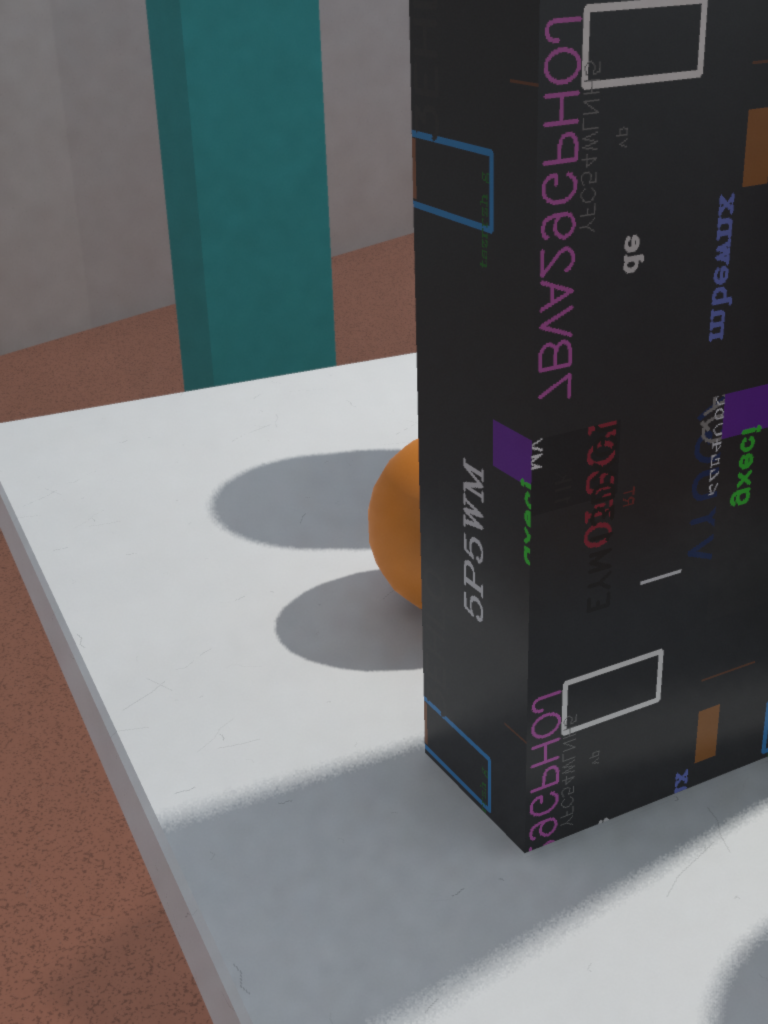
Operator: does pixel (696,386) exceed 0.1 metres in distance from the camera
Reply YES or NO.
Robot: YES
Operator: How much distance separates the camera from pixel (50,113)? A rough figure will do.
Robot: Roughly 3.75 metres.
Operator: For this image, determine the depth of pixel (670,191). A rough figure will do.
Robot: Depth: 0.28 metres.
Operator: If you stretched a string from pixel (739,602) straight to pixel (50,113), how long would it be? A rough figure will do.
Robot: I get 3.75 metres.
